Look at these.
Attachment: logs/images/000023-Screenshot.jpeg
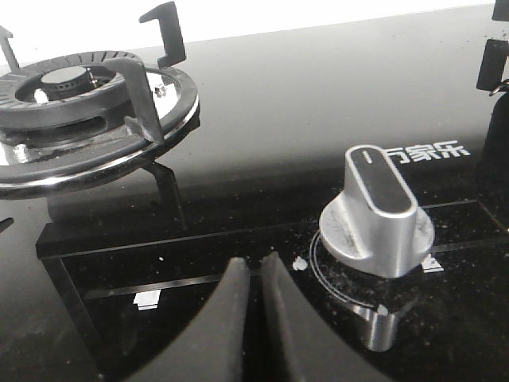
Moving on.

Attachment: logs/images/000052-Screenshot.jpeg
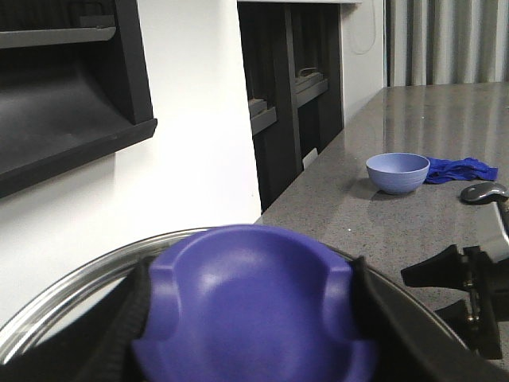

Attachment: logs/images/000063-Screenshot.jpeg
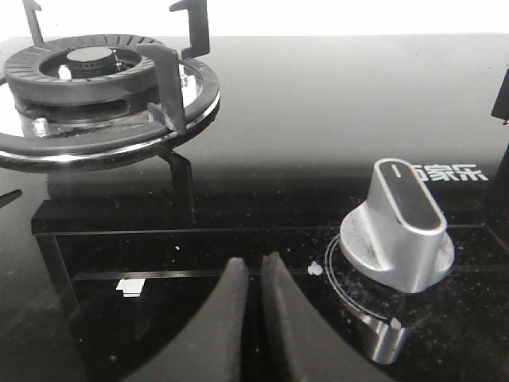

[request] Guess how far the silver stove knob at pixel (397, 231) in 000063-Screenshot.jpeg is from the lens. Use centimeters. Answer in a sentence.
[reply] It's 13.1 centimetres away.
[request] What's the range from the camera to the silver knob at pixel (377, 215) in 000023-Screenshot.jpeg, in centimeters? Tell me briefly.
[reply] Around 12.6 centimetres.
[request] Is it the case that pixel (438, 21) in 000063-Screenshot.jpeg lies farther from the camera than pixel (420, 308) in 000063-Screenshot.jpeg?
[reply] yes
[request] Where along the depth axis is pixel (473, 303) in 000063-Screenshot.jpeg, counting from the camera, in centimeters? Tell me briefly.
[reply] Roughly 15.0 centimetres from the viewpoint.
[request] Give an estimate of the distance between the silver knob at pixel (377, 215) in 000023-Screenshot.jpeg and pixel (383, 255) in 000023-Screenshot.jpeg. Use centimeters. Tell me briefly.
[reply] approx 1.7 centimetres
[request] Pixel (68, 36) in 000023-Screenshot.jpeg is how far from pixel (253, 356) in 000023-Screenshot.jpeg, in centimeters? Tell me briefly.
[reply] Straight line: 54.9 centimetres.
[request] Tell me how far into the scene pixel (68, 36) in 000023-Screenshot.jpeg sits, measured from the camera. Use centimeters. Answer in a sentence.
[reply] It's roughly 52.3 centimetres from the lens.
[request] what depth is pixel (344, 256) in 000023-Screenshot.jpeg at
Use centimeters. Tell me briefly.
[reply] 14.1 centimetres.
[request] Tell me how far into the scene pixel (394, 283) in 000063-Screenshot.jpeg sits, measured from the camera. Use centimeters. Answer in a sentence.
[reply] I'd estimate 14.1 centimetres.
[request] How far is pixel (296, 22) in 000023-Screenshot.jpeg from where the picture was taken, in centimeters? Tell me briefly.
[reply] Around 56.0 centimetres.
